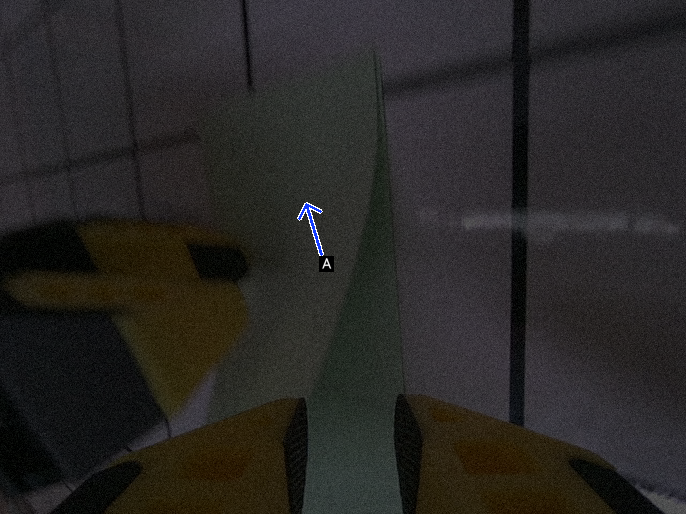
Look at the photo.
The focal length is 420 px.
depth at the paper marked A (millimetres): 151
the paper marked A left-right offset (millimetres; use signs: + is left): 15
